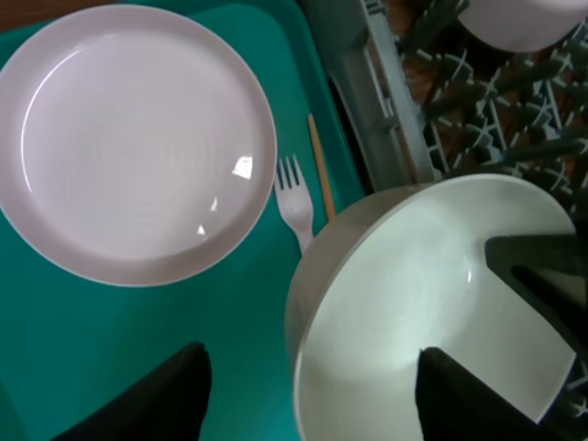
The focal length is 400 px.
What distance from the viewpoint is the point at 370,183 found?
11.77 inches

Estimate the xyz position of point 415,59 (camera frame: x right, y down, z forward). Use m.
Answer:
(0.093, -0.123, 0.299)

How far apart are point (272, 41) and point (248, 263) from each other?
167 millimetres

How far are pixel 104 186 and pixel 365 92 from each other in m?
0.189

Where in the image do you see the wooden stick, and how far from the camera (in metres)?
[320, 153], 0.300 metres

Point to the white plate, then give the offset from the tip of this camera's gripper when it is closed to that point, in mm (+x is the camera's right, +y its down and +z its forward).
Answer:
(130, 141), offset (-118, -89, 189)

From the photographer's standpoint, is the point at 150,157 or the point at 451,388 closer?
the point at 451,388

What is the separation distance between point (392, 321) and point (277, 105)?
188 mm

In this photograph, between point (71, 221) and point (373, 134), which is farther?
point (71, 221)

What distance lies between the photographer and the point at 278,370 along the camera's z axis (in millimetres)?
311

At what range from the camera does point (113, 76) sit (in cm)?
27.7

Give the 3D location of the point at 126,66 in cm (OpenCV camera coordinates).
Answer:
(-11.4, -10.5, 27.8)

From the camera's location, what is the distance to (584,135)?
306 millimetres

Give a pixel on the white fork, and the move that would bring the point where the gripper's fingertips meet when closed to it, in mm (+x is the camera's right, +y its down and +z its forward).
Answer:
[295,202], offset (-2, -47, 203)

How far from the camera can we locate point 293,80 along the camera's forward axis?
29.8 centimetres

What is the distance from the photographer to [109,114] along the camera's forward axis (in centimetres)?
28.0

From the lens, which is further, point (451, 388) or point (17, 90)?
point (17, 90)

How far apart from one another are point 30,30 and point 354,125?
0.730 ft

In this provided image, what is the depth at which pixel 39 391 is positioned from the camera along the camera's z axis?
0.293 metres

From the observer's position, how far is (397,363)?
0.175m
